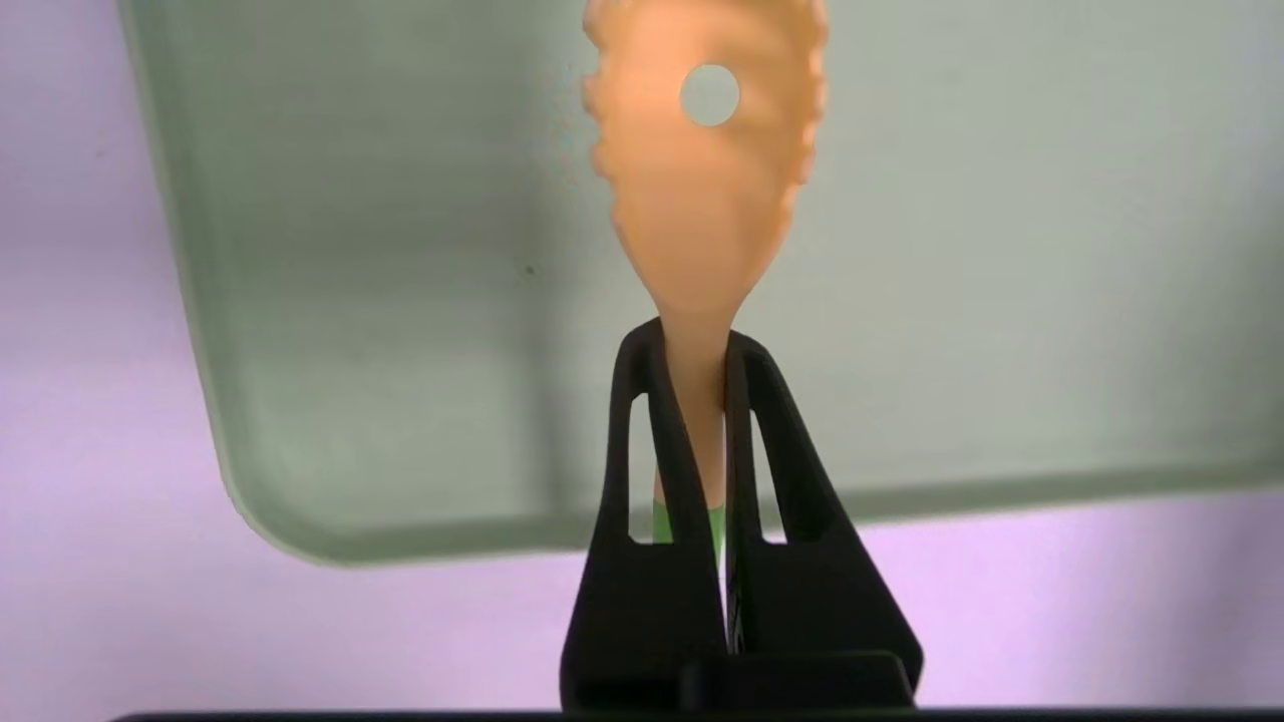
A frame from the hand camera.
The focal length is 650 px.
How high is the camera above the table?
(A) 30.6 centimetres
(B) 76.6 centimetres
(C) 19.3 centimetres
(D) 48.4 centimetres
(C)
